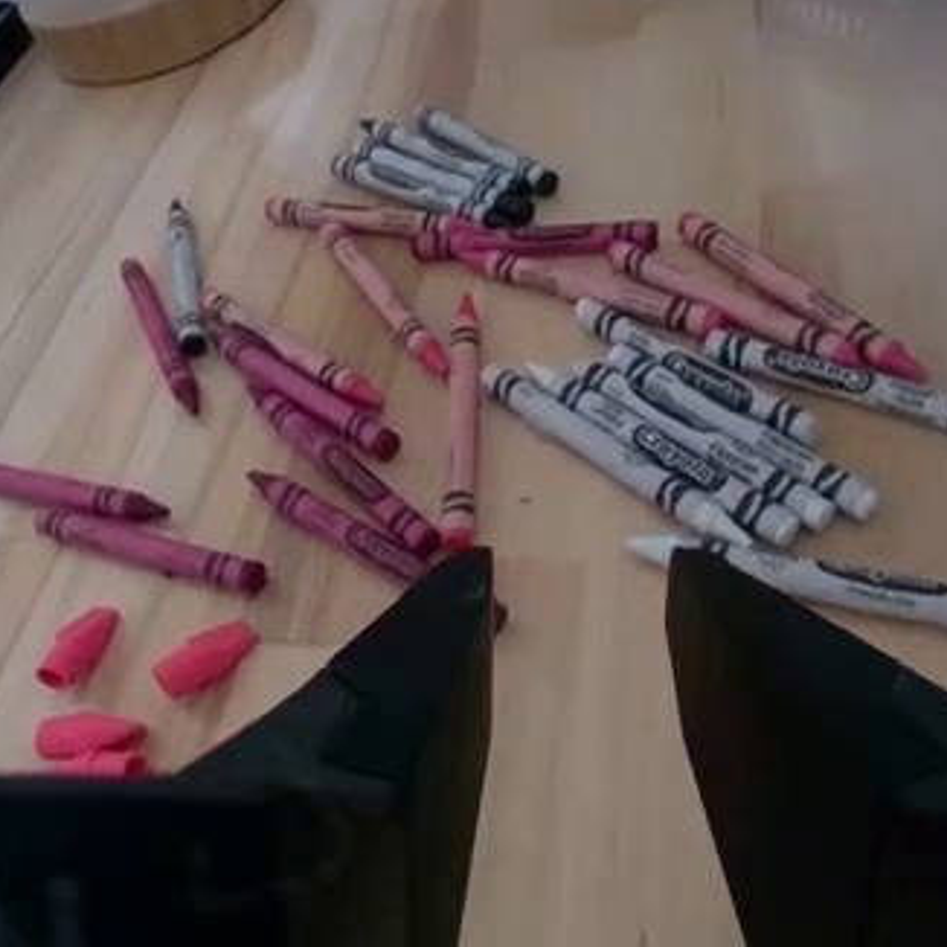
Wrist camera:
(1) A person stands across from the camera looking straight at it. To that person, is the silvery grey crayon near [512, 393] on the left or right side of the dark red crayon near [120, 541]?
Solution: Left
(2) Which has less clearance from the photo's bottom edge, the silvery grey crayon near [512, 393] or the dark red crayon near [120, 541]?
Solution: The dark red crayon
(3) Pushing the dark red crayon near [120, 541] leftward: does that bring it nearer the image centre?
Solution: No
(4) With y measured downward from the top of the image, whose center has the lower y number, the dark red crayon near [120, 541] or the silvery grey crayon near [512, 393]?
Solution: The silvery grey crayon
